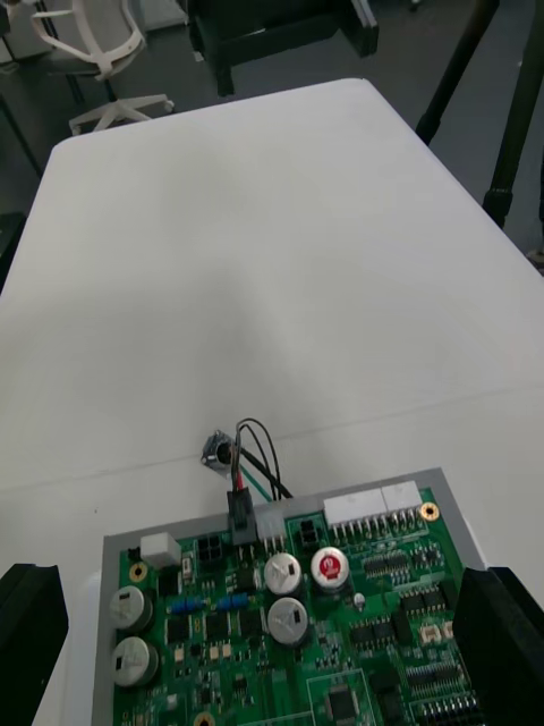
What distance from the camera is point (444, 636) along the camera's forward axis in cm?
19.6

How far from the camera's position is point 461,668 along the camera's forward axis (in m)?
0.189

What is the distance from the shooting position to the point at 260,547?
0.230 metres

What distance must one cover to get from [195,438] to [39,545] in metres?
0.173

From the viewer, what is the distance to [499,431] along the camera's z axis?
417mm

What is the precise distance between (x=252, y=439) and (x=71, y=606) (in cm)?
21.1

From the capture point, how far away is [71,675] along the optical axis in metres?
0.335

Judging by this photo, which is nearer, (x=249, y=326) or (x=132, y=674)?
(x=132, y=674)

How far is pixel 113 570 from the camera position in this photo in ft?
0.769

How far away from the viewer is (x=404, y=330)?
51.1 cm

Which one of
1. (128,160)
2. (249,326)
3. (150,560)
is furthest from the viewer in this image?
(128,160)

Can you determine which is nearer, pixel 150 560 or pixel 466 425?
pixel 150 560

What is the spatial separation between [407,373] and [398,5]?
4.699 m

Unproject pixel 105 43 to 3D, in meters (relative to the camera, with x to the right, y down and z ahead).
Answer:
(-0.904, -1.815, 2.492)

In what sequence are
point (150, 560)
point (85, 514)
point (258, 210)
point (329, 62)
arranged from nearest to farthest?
point (150, 560) → point (85, 514) → point (258, 210) → point (329, 62)

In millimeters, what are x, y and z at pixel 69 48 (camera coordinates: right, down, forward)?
(-1070, -1726, 2405)

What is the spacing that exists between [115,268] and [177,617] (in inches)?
21.80

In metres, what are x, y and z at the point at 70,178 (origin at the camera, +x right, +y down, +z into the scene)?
(-0.392, -0.373, 0.889)

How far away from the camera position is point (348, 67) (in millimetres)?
3077

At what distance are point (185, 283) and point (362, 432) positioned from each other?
32.9 centimetres

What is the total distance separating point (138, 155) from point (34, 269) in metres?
0.365

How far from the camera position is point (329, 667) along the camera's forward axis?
197 mm
